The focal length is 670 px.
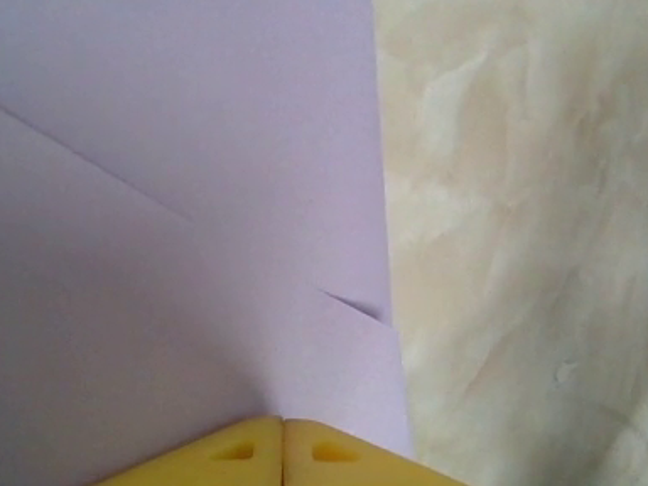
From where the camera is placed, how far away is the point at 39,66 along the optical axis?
60 mm

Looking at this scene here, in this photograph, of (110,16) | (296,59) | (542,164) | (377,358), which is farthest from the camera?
(542,164)

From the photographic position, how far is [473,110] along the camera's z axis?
12.2cm

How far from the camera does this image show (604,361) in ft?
0.697

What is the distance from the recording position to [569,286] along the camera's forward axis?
177mm

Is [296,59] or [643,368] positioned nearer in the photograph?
[296,59]

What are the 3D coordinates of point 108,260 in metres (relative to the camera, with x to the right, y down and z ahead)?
(-0.023, 0.002, 0.071)

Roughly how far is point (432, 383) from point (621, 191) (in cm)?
9.8

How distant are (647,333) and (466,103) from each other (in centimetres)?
16.3

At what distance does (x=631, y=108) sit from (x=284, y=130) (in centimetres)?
13.6

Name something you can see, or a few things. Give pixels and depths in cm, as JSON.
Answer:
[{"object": "smooth table", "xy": [561, 140], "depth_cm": 15.5}]

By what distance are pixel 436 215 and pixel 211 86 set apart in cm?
5.6

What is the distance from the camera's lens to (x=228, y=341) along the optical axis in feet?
0.282

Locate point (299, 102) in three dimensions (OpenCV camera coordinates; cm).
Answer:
(-0.3, -1.9, 8.8)

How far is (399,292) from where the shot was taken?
0.116 metres

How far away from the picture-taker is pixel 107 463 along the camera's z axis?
76 millimetres

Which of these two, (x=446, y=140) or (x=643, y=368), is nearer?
(x=446, y=140)

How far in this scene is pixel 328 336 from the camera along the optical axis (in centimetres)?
10.1
